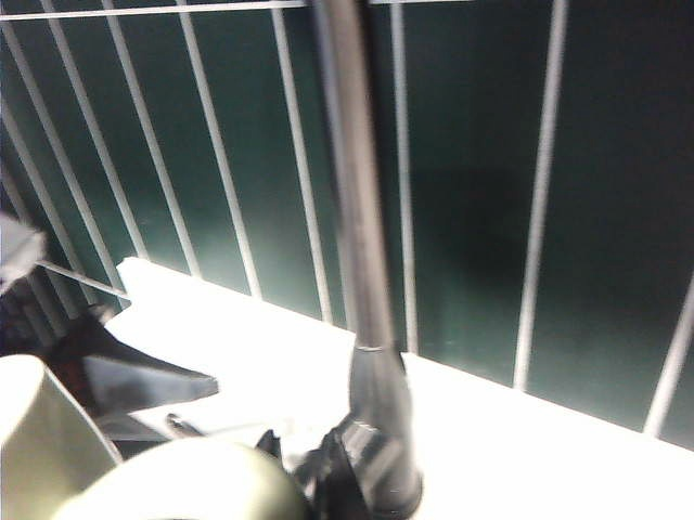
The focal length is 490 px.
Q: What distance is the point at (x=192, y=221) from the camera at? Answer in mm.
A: The point at (x=192, y=221) sits about 448 millimetres away.
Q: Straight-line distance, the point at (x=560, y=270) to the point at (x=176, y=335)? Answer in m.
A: ~0.387 metres
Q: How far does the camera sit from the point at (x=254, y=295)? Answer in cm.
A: It's about 45.6 centimetres away.
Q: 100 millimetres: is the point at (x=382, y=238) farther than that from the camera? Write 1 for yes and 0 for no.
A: 1
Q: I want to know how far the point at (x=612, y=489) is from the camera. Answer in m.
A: Maybe 0.318 metres.
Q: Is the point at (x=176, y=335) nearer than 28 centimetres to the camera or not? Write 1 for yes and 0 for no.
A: 0
